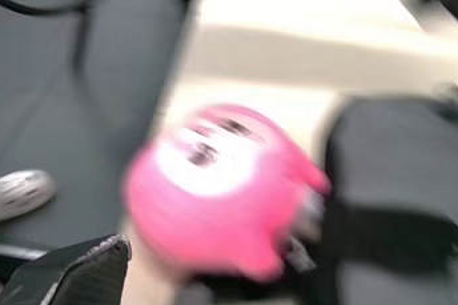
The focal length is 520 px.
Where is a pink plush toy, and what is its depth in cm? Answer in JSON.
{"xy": [223, 187], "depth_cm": 21.6}
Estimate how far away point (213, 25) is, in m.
0.40
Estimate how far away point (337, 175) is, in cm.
25.9
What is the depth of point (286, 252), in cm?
23.0
